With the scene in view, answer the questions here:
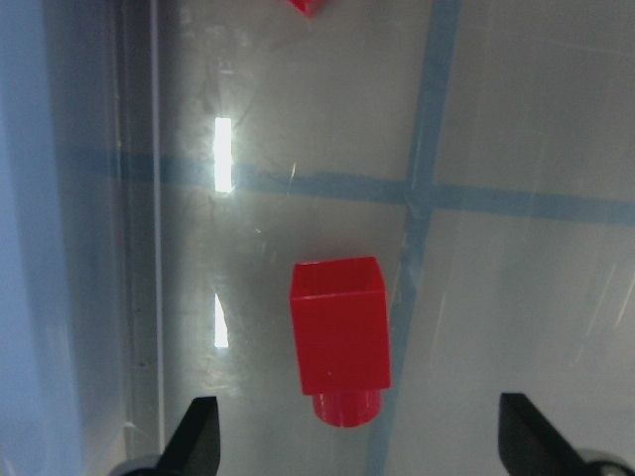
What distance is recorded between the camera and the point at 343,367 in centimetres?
15.0

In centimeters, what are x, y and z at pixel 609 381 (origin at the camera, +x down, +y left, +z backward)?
(6.3, -12.9, -20.4)

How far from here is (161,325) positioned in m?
0.19

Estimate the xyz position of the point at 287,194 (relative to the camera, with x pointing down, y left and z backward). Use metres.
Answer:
(-0.017, 0.012, -0.173)

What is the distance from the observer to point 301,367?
150 millimetres

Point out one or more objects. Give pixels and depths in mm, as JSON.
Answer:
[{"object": "red block", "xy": [339, 342], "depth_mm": 147}]

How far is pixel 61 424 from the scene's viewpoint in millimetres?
155

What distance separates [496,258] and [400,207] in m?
0.04

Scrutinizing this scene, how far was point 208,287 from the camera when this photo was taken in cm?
18.4

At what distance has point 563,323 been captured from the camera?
194 millimetres

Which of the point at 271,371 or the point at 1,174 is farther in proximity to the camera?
the point at 271,371

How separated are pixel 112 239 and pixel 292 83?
87 millimetres

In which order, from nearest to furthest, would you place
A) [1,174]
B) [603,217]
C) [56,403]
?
[1,174] → [56,403] → [603,217]

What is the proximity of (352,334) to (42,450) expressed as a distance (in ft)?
0.35

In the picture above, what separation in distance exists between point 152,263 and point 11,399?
0.213 ft

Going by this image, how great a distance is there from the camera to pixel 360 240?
0.18 meters

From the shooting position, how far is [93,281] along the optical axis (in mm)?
162

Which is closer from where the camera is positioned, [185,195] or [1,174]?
[1,174]
